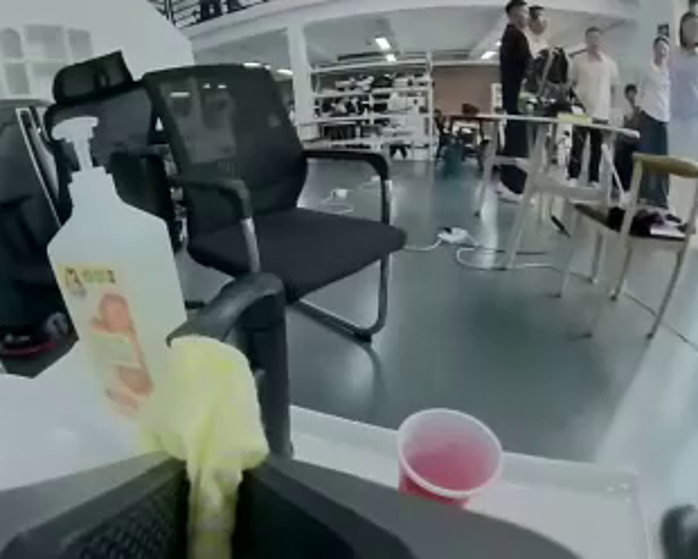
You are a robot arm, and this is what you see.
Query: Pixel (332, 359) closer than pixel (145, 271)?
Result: Nope
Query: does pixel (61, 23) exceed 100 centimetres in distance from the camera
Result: Yep
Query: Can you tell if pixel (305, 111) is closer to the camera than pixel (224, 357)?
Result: Nope
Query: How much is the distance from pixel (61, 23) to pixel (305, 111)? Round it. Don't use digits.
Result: Three hundred seventy-five centimetres
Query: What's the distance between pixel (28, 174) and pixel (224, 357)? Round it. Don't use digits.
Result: One hundred forty-six centimetres
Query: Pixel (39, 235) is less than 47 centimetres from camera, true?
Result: Nope
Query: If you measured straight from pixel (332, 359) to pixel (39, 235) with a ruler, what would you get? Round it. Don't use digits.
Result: One hundred seventeen centimetres
